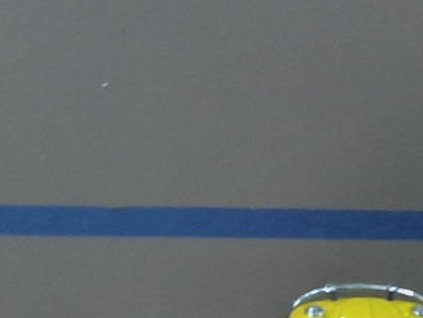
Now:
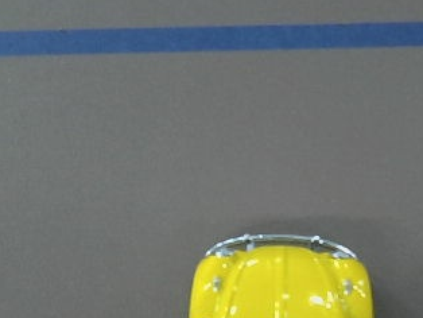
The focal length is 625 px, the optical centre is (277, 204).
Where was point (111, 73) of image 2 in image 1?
[308, 261]
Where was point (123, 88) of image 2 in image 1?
[321, 279]
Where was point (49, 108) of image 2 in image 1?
[248, 299]
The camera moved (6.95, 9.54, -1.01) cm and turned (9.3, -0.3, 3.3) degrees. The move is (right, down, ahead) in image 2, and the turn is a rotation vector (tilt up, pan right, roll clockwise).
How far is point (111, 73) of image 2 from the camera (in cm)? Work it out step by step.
Same point in image 1: (308, 261)
Lens distortion: small
With the camera's turn undone = (308, 261) rotated by (-9.3, 0.3, -3.3) degrees = (319, 364)
Shift in y = 364 - 73 = 291 px
Pixels from centre = 364 - 204 = 160 px
Depth = (focal length * move down - pixels from centre * move ahead) / shift = (625 * 9.54 - 160 * (-1.01)) / 291 = (5962.5 - (-161.6)) / 291 = 6124.1 / 291 = 21.0 cm
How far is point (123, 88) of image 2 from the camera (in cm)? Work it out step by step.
Same point in image 1: (321, 279)
Lens distortion: small
With the camera's turn undone = (321, 279) rotated by (-9.3, 0.3, -3.3) degrees = (333, 382)
Shift in y = 382 - 88 = 294 px
Pixels from centre = 382 - 204 = 178 px
Depth = (focal length * move down - pixels from centre * move ahead) / shift = (625 * 9.54 - 178 * (-1.01)) / 294 = (5962.5 - (-179.78)) / 294 = 6142.28 / 294 = 20.9 cm
